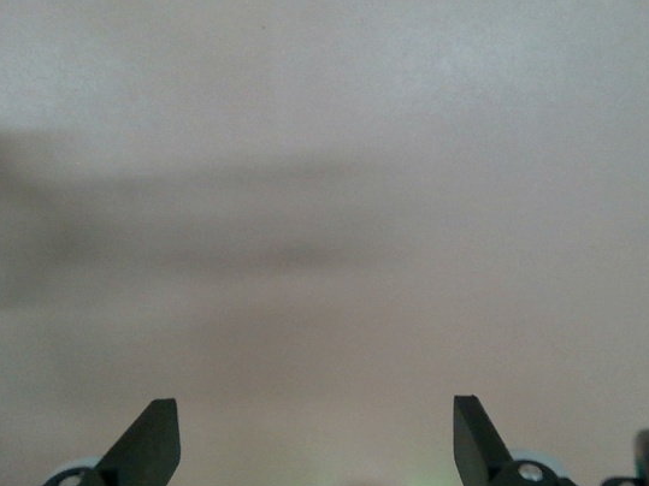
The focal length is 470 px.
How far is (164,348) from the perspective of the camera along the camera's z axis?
2.214 feet

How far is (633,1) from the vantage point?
0.480 meters

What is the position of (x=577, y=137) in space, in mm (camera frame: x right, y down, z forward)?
(298, -124, 529)

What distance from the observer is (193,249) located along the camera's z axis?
62.6cm

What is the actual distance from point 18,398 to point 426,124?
0.717 meters

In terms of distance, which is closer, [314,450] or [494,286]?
[494,286]

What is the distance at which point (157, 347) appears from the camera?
2.217 ft

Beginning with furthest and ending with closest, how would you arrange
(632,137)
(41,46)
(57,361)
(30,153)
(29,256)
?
(57,361), (29,256), (30,153), (41,46), (632,137)

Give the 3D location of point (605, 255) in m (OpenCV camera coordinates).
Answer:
(0.353, 0.016, 0.566)

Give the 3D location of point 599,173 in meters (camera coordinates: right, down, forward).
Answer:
(0.329, -0.083, 0.538)

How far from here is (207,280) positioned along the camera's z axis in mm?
637

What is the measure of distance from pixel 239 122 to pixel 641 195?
0.495 m

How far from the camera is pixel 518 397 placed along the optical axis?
25.13 inches

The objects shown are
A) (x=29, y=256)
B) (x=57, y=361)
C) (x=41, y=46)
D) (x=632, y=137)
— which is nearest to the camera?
(x=632, y=137)

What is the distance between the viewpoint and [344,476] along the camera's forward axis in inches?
27.95

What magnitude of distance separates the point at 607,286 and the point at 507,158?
0.216 meters

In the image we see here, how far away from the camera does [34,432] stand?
74.2cm

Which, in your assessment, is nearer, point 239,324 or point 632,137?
point 632,137

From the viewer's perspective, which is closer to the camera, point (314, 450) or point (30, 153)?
point (30, 153)

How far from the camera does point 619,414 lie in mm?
629

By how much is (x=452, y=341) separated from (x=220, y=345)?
320 millimetres

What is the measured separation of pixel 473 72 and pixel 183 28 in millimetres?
341

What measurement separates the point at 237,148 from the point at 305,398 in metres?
0.363
